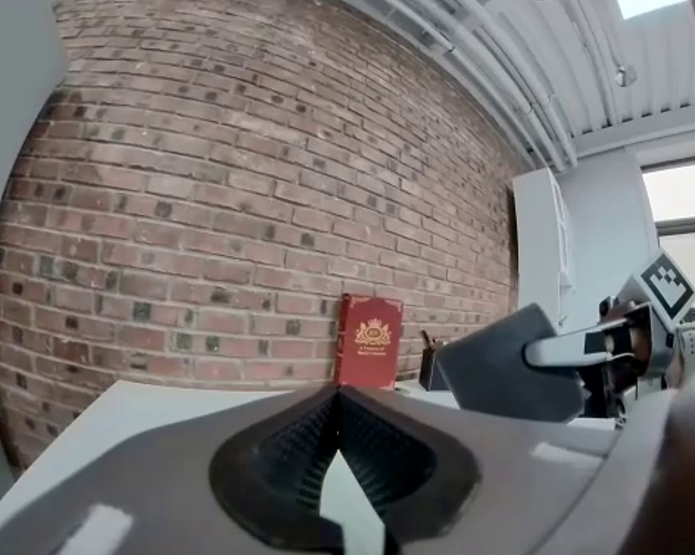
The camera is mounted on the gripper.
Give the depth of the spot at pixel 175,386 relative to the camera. roughly 39.9 centimeters
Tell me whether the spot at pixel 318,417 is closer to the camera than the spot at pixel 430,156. yes
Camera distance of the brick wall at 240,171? roughly 50.1 centimeters
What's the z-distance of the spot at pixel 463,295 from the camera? roughly 96.3 centimeters
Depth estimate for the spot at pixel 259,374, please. roughly 50.5 centimeters
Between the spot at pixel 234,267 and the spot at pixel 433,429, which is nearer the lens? the spot at pixel 433,429
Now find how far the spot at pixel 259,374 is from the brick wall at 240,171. roughly 52.0 centimeters
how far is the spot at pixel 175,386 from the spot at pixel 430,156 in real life roughly 121.4 centimeters
